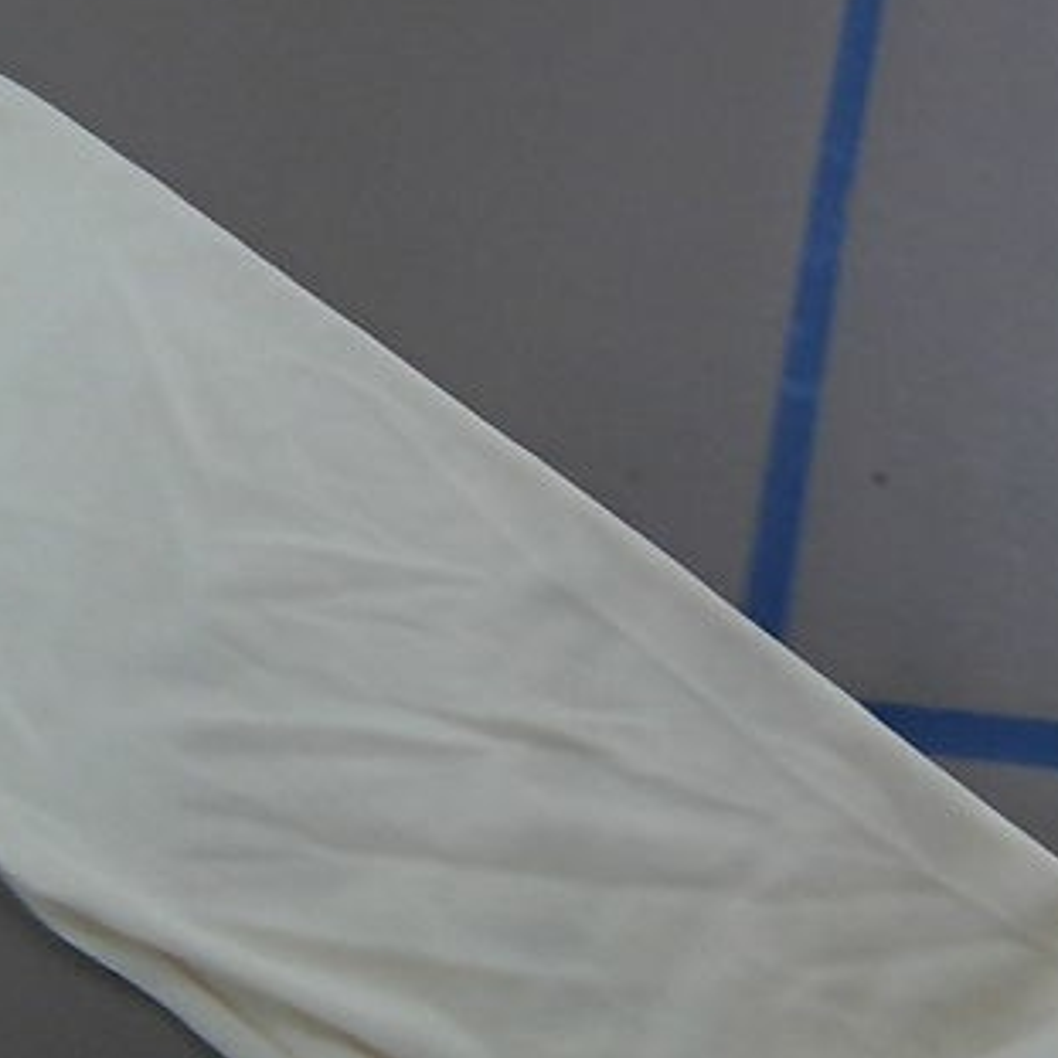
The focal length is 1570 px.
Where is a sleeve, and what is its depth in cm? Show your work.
Position in the image: (314, 709)
Opposite edges: (140, 988), (537, 465)
Size in pixels = √((537 - 140)² + (988 - 465)²) = 657 px
True size ≈ 13.6 cm
Depth = focal length · true size / size in pixels = 1570 · 13.6 / 657 = 32.5 cm
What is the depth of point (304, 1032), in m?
0.303
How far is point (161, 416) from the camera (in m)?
0.372
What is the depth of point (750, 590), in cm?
33.6
